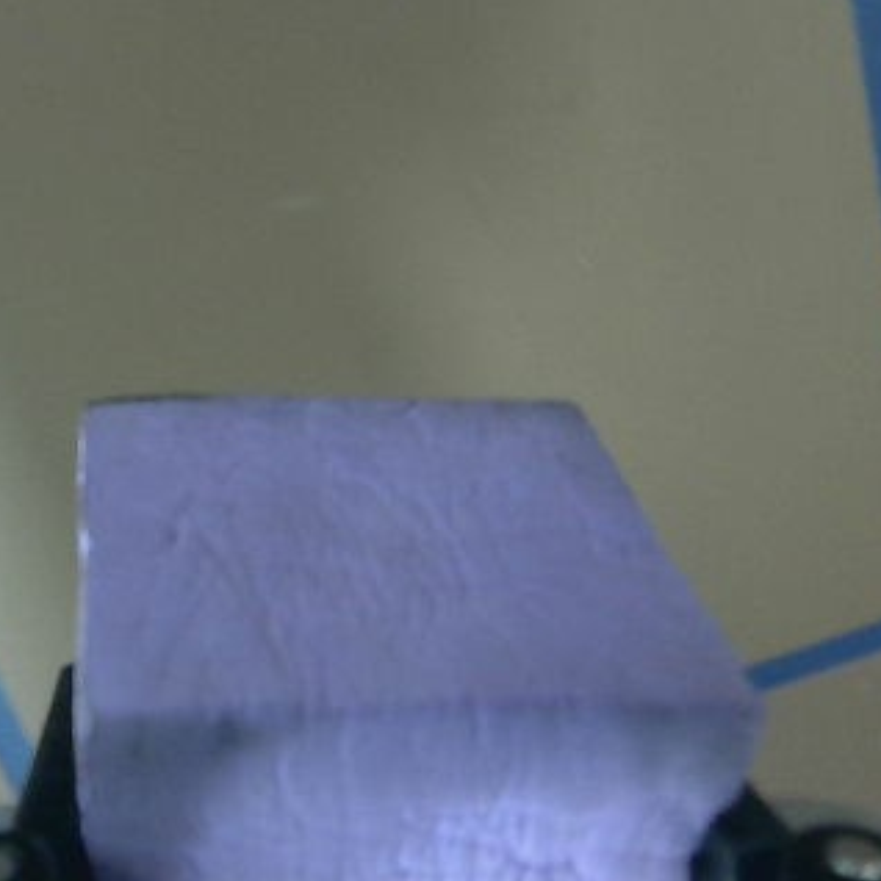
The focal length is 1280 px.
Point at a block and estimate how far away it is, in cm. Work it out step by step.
Pixel: (405, 677)
Edge pixels: (78, 663), (738, 663)
Span in the image = 738 - 78 = 660 px
Actual span ≈ 6.1 cm
Depth = focal length × actual span / span in the image = 1280 × 6.1 / 660 = 11.8 cm
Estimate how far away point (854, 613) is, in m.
0.34
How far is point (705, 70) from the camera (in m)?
0.28
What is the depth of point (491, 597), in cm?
12.7
